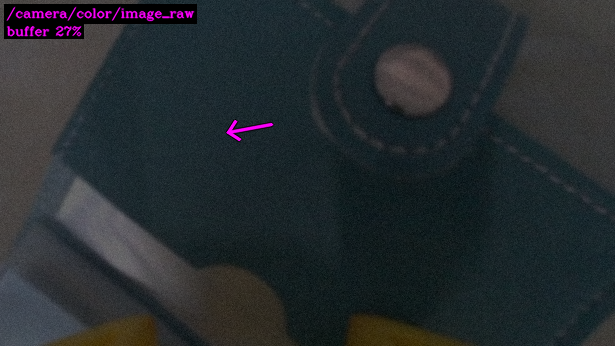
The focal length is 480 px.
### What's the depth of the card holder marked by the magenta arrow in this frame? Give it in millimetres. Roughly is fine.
90

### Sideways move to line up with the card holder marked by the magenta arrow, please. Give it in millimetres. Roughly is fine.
5 to the left

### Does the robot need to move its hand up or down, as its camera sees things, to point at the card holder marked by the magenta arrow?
up

